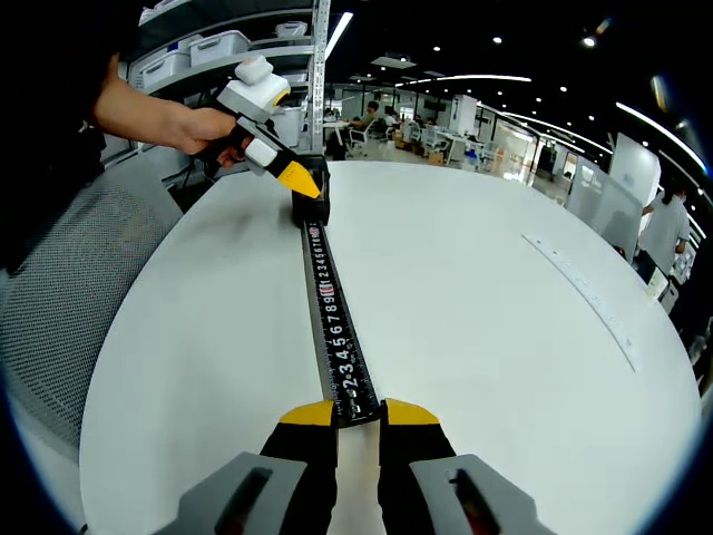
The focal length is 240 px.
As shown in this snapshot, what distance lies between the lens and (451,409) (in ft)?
0.42

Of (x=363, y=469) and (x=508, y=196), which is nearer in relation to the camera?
(x=363, y=469)

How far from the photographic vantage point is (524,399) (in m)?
0.13

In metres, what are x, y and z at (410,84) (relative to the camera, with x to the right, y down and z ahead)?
(1.318, -5.210, 4.392)

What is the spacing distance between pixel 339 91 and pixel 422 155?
2852 mm

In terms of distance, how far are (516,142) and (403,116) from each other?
2.93 metres

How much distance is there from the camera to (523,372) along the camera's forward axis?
14.5cm

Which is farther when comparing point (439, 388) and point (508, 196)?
point (508, 196)

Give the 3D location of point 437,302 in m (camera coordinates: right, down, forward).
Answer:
(0.068, 0.016, 0.198)

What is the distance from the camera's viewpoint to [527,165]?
400.3 centimetres

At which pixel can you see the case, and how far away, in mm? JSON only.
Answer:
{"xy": [314, 203], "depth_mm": 263}

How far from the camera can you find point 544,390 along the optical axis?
0.13 meters

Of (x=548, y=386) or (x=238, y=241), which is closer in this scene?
(x=548, y=386)

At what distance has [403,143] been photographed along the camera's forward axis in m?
4.59

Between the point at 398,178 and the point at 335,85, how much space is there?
6213 millimetres

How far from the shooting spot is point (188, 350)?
0.14 metres

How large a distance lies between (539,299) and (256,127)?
38.2cm

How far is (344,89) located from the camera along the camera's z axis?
14.593 ft
